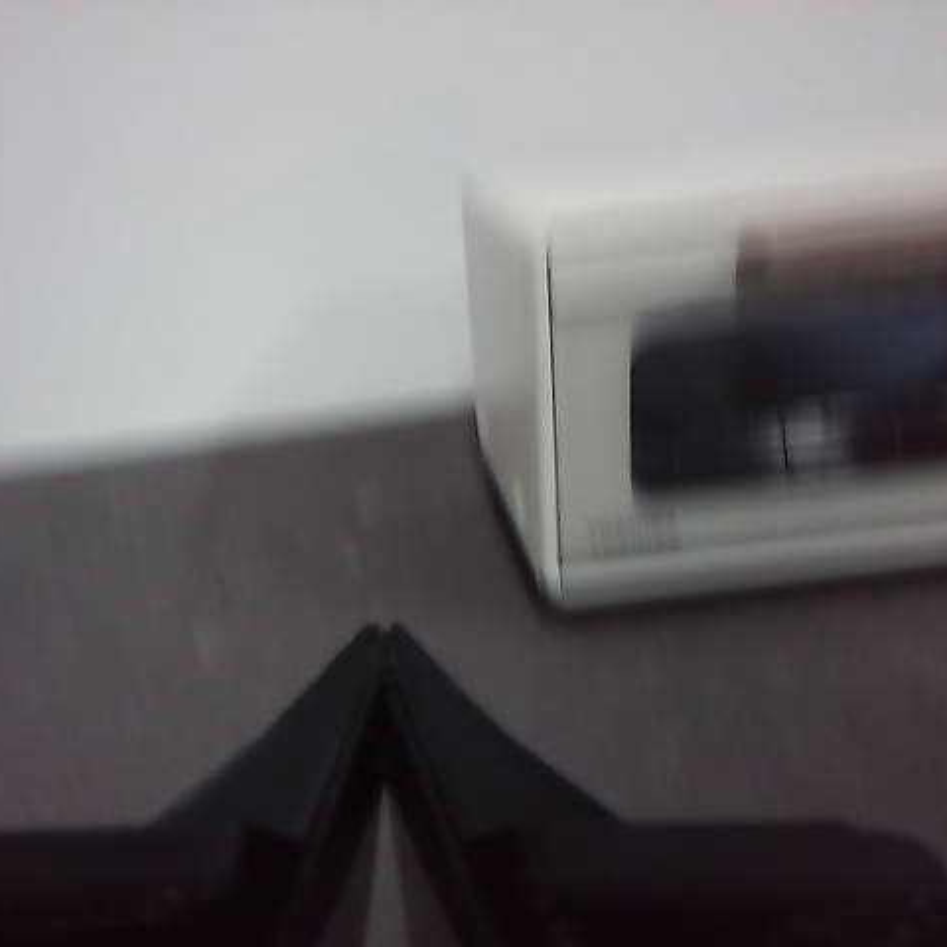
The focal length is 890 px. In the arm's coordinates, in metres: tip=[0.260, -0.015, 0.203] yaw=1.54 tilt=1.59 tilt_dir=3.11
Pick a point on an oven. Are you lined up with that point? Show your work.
Oven: at (742, 385)
Spot straight below the gripper: below the picture
Error right in the picture ~ 0.150 m
Error up in the picture ~ 0.267 m
Picture right, in the arm's axes = (cos(yaw), sin(yaw)) = (cos(1.54), sin(1.54)) = (0.031, 1.000)
Picture up, in the arm's axes = (-sin(yaw), cos(yaw)) = (-1.000, 0.031)
Move = error right * picture right + error up * picture up = 0.150 * (0.031, 1.000) + 0.267 * (-1.000, 0.031) = (-0.262, 0.158) m
Goal = tip + move = (0.260, -0.015) + (-0.262, 0.158) = (-0.002, 0.143) m
Length of the move = sqrt((-0.262)**2 + 0.158**2) = 0.306 m
Lined up (within 0.02 m)? 0.306 >= 0.02, so no
